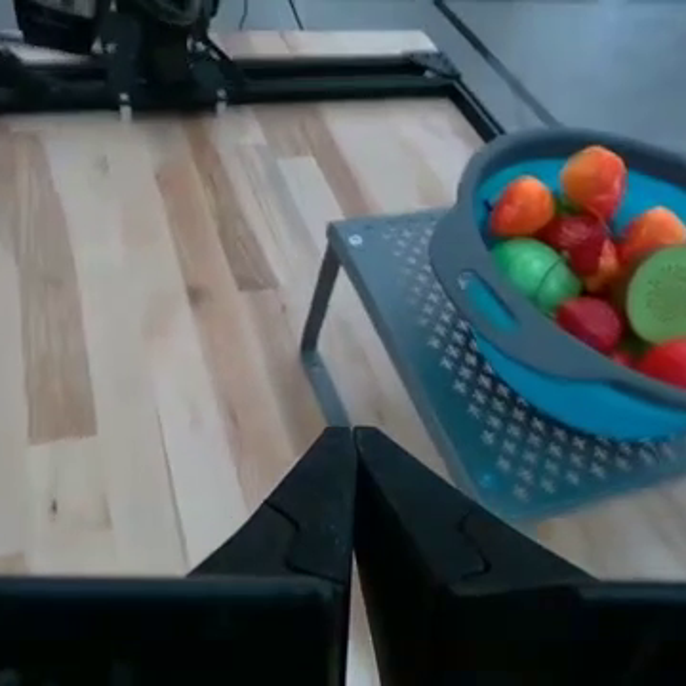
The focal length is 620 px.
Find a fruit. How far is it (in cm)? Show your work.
Position in the image: (524, 210)
Endpoints: (494, 205), (553, 205)
Apparent size = 553 − 494 = 59 px
Physical size ≈ 3.0 cm
Distance = focal length × physical size ÷ apparent size = 620 × 3.0 ÷ 59 = 31.5 cm
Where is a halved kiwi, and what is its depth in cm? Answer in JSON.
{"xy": [671, 282], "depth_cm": 30.8}
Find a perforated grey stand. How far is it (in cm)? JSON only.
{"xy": [536, 469], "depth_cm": 31.0}
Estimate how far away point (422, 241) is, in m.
0.409
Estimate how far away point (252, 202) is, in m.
0.622
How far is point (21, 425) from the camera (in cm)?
43.3
